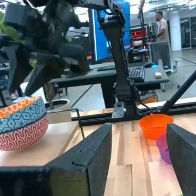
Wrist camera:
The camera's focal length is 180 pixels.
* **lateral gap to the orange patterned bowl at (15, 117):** Left by 19.8 centimetres
